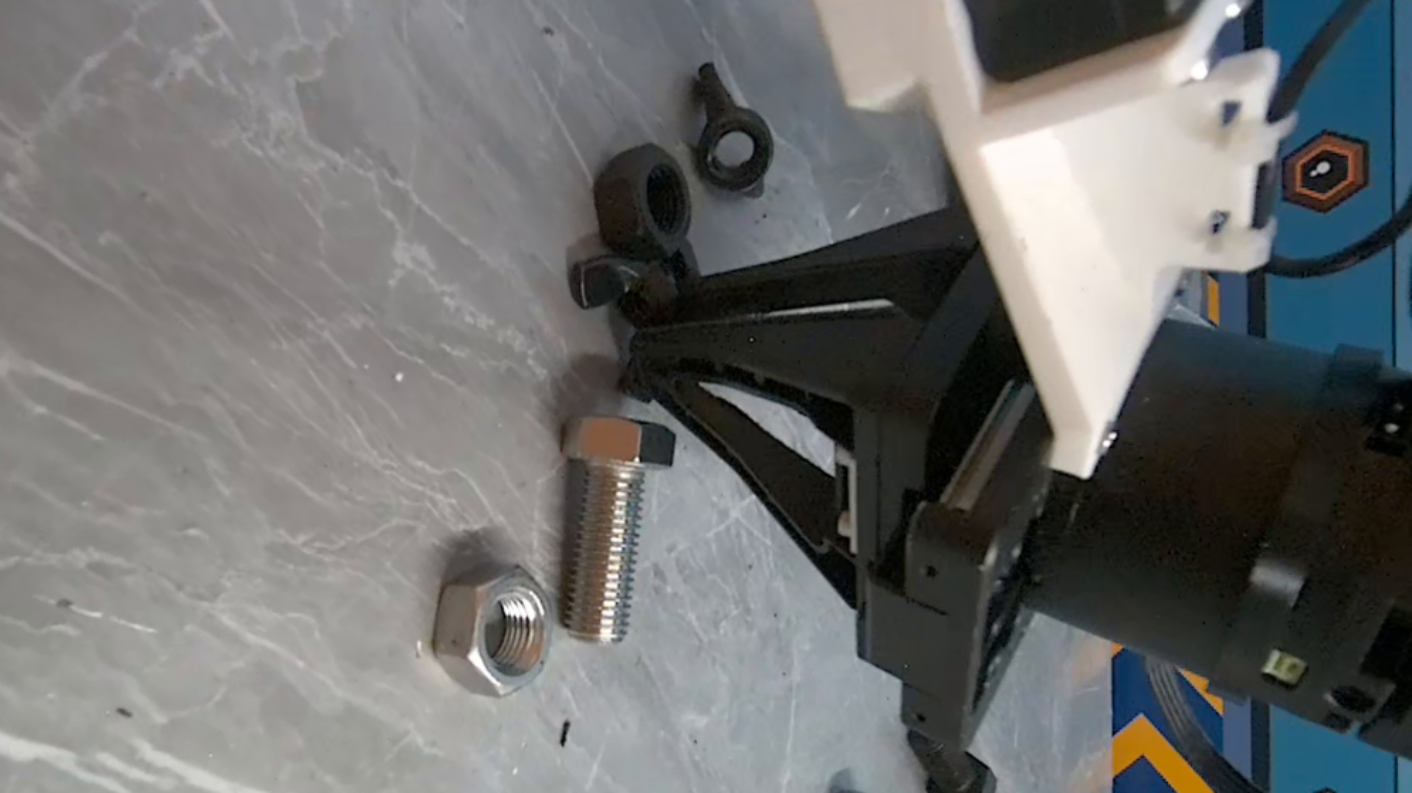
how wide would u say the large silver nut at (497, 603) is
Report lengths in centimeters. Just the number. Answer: 2.5
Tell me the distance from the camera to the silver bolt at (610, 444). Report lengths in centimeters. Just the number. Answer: 21.9
